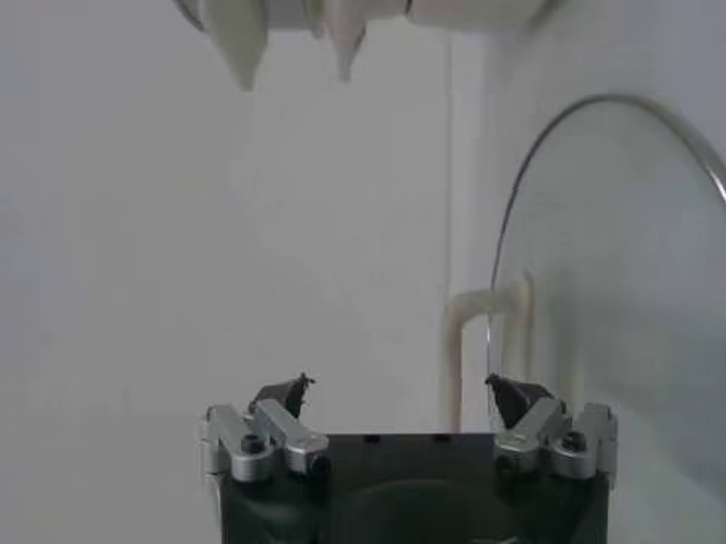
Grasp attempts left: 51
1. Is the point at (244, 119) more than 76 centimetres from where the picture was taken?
No.
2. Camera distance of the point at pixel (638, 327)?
~20.7 centimetres.
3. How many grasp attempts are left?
There are 51 grasp attempts left.
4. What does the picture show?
A gripper with dark, metal-jointed fingers faces a plain pale wall, with a curved metallic rim and a cream-coloured bent pipe on the right and pale pointed shapes at the top.
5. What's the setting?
Indoors, by a plain pale wall.
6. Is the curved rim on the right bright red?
No, it's silvery grey.
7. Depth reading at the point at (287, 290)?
~62.3 centimetres.
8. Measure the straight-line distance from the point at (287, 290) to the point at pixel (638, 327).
~46.9 centimetres.
